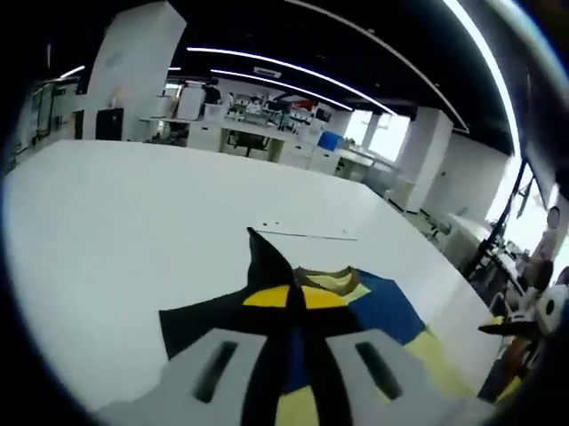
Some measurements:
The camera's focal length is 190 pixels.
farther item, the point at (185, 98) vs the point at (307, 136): the point at (307, 136)
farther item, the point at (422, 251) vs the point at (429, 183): the point at (429, 183)
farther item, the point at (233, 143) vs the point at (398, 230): the point at (233, 143)
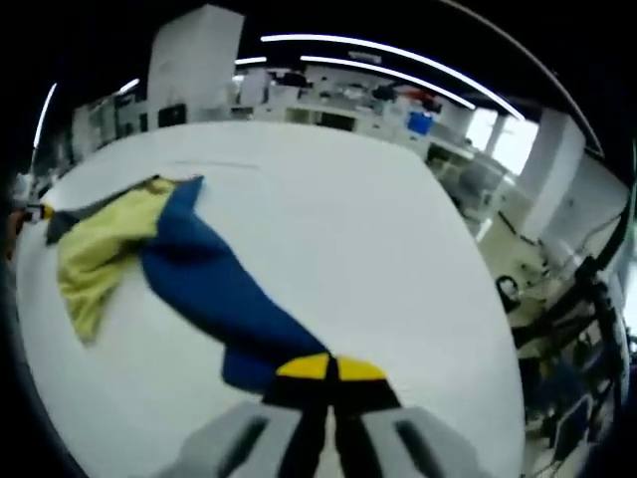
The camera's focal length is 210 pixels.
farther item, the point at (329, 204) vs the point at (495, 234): the point at (495, 234)
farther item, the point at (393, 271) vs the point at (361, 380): the point at (393, 271)
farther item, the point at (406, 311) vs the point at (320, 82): the point at (320, 82)
